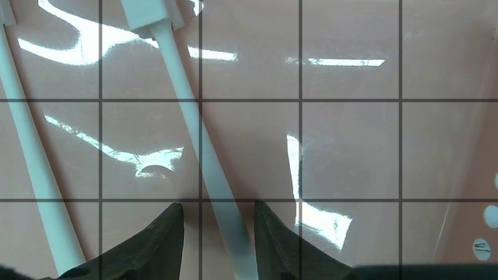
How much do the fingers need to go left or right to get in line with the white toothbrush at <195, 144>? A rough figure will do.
0.01 meters to the left
